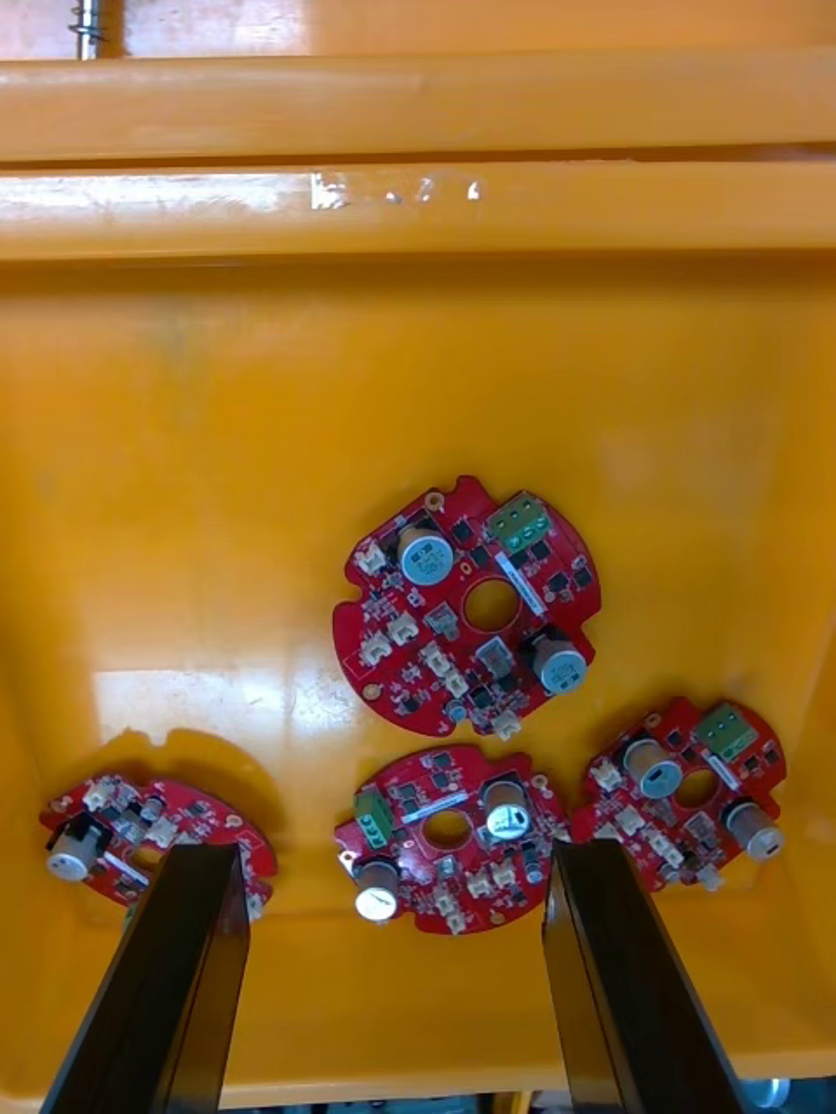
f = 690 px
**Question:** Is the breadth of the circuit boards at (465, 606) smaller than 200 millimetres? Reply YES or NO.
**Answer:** YES

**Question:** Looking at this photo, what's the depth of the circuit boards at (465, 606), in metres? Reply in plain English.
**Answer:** In this image, the depth of the circuit boards at (465, 606) is roughly 0.230 metres.

